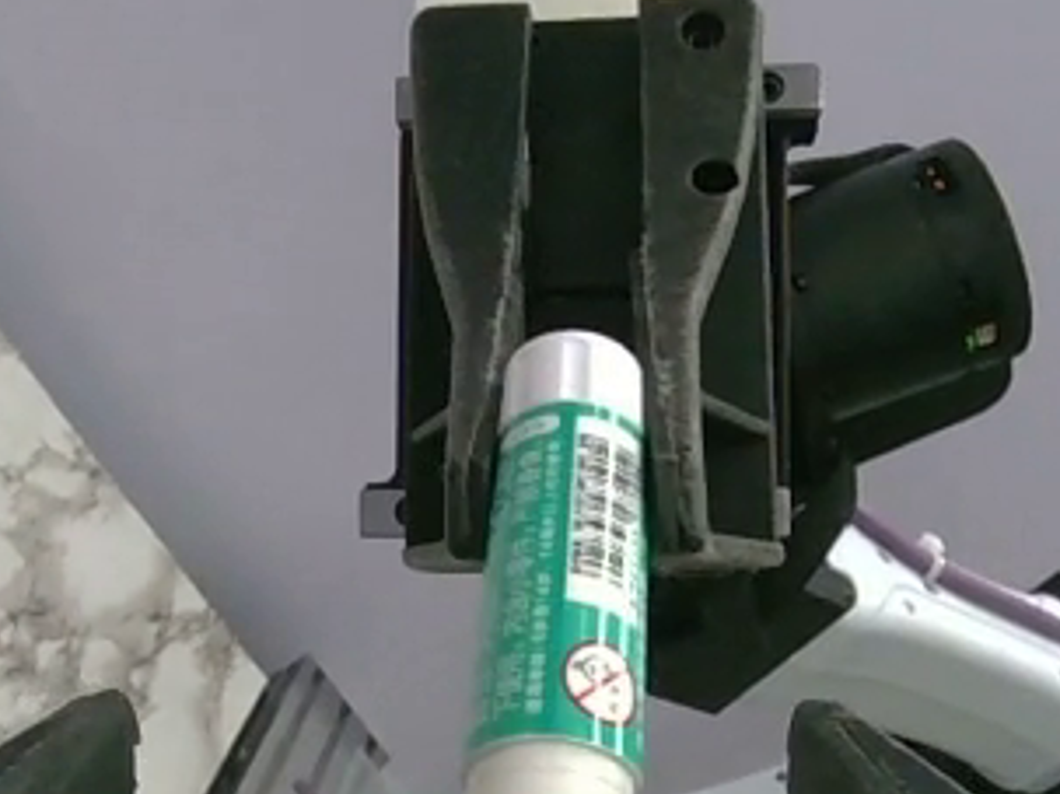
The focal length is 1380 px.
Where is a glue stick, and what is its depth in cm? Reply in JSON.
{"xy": [554, 767], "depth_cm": 14.5}
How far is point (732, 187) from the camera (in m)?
0.22
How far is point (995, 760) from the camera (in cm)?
49.6
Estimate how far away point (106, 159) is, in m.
0.76
